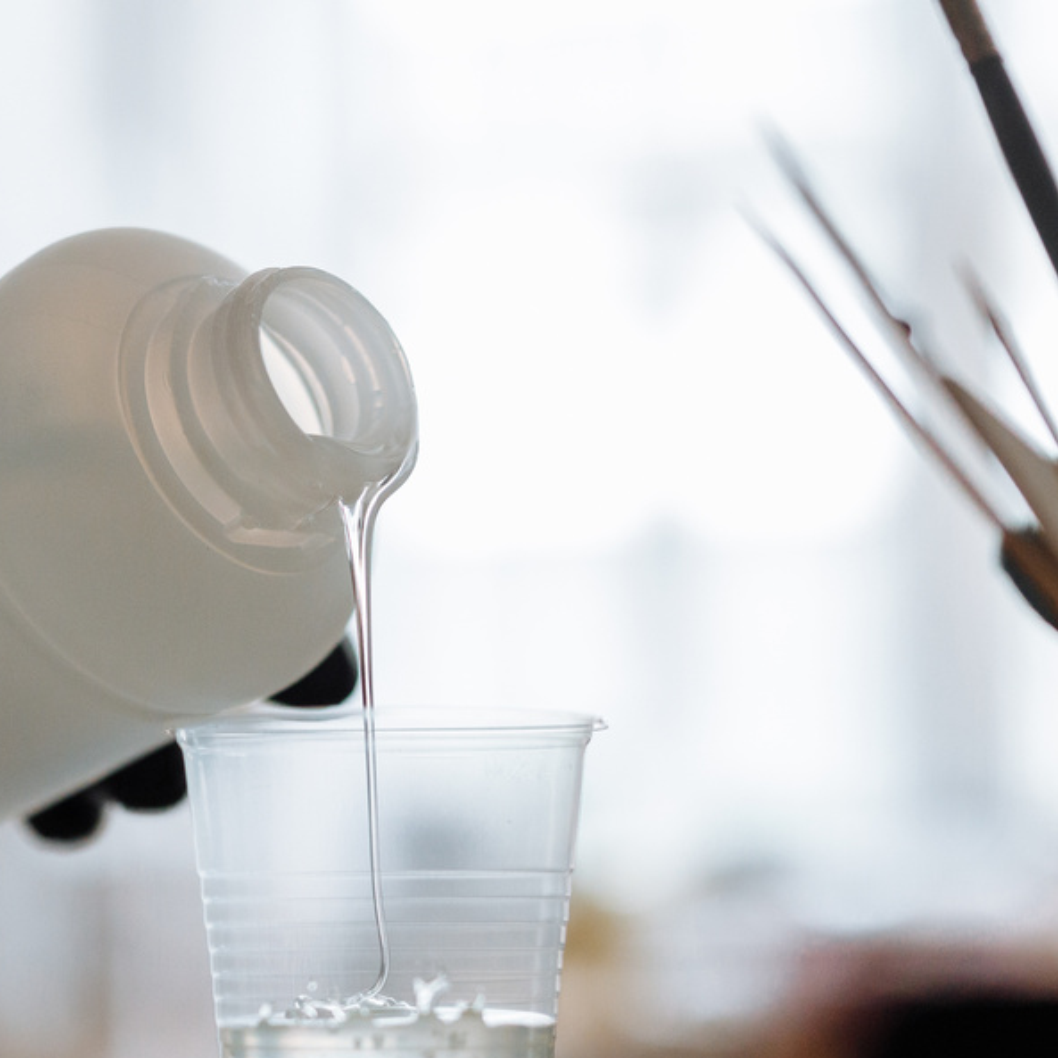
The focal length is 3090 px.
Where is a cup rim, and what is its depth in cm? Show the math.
Position in the image: (386, 725)
Endpoints: (175, 730), (607, 725)
Size in the image = √((607 - 175)² + (730 - 725)²) = 432 px
Real size ≈ 7.6 cm
Distance from the camera = focal length · real size / size in the image = 3090 · 7.6 / 432 = 54.4 cm
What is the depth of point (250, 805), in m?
0.55
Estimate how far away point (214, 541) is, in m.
0.57
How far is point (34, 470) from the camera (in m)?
0.58
